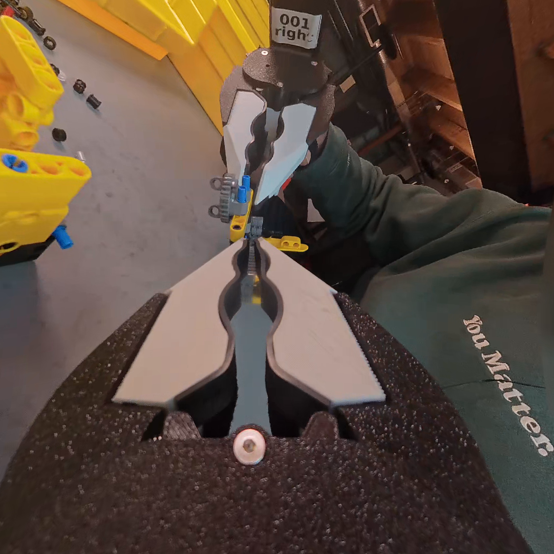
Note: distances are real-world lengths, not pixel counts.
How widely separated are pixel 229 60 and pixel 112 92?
8.43 inches

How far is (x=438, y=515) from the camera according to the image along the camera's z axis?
0.047 meters

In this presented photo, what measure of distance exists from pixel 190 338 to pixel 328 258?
42.6 centimetres

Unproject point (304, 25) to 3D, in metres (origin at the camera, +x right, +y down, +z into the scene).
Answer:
(0.021, -0.199, 0.216)

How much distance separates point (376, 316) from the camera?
1.064 feet

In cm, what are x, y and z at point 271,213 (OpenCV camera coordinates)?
(-1.0, -9.4, 40.1)

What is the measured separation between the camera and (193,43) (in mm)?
351

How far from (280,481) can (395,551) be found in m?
0.018

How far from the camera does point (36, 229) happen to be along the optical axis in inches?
3.41

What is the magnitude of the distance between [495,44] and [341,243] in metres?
4.167

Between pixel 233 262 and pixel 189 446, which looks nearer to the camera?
pixel 189 446

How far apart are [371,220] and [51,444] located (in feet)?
1.495

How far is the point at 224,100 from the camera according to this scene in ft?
0.698

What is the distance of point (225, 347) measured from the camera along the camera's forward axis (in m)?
0.076

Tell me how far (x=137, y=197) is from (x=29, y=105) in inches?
5.39

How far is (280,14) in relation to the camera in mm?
211

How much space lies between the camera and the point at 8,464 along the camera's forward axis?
89mm

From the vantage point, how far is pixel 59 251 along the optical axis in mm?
136

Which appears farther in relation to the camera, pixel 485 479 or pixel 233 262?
pixel 233 262

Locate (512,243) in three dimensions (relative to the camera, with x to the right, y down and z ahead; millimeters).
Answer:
(253, -38, 322)
